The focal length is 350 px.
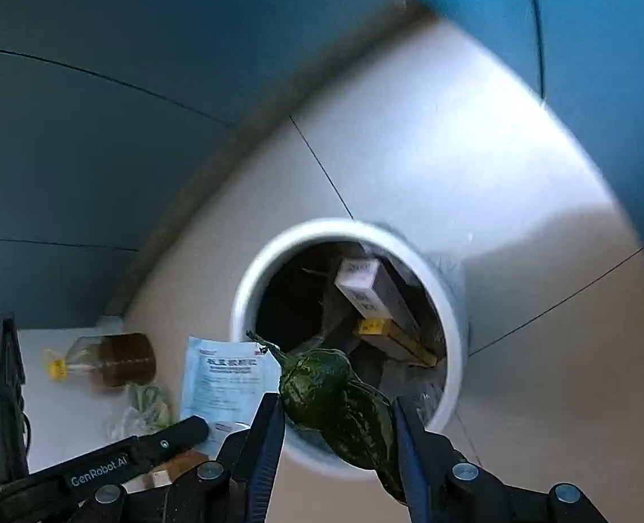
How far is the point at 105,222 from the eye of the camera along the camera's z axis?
0.65 m

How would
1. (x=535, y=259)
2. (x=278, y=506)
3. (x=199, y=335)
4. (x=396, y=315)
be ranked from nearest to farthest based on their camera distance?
1. (x=396, y=315)
2. (x=535, y=259)
3. (x=278, y=506)
4. (x=199, y=335)

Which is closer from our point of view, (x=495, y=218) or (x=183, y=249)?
(x=495, y=218)

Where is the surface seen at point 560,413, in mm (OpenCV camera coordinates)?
(320, 191, 357)

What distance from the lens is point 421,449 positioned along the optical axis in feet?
0.27

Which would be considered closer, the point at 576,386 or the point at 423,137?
the point at 576,386

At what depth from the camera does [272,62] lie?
0.53 m

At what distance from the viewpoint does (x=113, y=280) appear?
833 millimetres

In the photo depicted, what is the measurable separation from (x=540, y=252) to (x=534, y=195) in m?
0.08

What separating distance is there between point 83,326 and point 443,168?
108.4 cm

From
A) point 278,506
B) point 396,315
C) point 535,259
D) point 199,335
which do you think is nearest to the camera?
point 396,315

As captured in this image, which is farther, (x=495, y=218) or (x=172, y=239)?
(x=172, y=239)

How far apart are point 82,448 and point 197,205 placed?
28.21 inches

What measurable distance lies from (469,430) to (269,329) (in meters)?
0.32

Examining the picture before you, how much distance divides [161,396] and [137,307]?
271 millimetres

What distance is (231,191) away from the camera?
726 mm

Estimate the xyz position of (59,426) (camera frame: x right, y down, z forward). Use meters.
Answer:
(-0.718, 0.405, 0.671)

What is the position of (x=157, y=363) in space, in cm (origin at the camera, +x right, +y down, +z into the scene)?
(-45.2, 26.1, 85.2)

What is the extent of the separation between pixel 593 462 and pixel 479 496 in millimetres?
473

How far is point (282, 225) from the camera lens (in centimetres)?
63.8

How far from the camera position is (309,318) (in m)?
0.36

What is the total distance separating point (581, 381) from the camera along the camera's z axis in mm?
348

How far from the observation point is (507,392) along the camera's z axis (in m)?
0.40
